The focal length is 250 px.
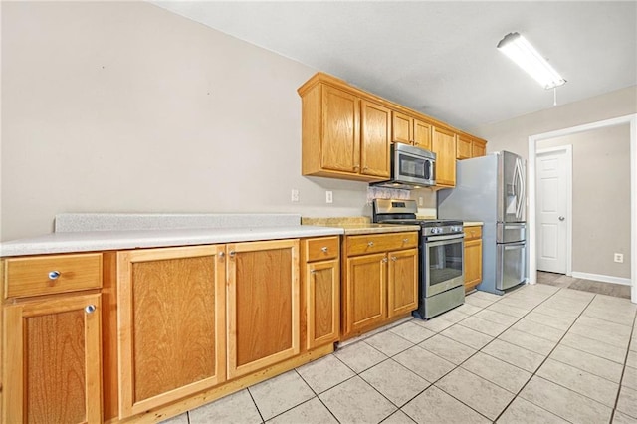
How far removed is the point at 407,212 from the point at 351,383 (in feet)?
7.05

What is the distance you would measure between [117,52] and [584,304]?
490 centimetres

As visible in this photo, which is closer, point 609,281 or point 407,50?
point 407,50

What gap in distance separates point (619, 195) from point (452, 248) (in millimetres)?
3133

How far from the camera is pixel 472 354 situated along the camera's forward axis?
1.78 meters

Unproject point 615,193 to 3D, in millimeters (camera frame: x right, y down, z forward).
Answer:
(4349, -270, 3607)

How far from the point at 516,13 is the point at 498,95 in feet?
4.91

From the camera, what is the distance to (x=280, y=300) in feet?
5.04

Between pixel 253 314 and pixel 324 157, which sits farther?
pixel 324 157

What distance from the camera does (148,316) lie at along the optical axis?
3.80 ft

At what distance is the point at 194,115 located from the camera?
6.07ft

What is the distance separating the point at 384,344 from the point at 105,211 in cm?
217

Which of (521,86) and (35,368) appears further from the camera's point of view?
(521,86)

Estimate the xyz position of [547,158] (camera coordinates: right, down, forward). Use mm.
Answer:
(3978, -923, 4273)

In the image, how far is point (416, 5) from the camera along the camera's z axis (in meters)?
1.74

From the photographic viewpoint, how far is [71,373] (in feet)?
3.29

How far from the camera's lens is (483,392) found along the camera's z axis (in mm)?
1414

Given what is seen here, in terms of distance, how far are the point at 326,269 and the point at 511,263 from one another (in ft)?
9.51

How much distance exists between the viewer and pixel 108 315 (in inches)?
42.6

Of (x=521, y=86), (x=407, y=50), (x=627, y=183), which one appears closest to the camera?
(x=407, y=50)

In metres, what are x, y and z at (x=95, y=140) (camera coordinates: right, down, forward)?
(-1.40, -0.44, 1.54)

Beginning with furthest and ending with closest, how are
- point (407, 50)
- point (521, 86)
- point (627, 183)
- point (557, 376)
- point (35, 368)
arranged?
point (627, 183) > point (521, 86) > point (407, 50) > point (557, 376) > point (35, 368)

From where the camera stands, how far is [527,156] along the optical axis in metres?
3.63
